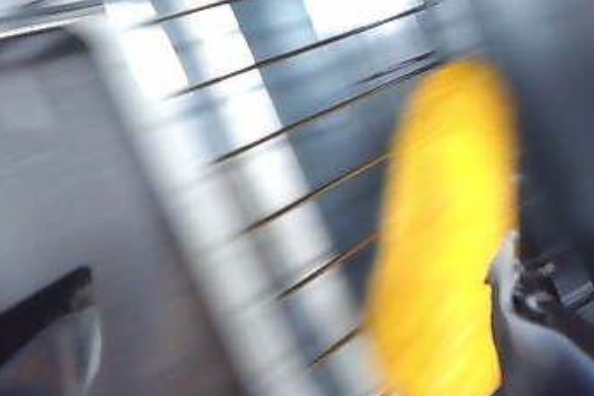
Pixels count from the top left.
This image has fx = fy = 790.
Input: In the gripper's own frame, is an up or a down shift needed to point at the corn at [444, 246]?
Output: down
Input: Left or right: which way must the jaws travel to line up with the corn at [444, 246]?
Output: right
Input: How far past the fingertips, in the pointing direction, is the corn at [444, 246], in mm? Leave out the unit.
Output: 112
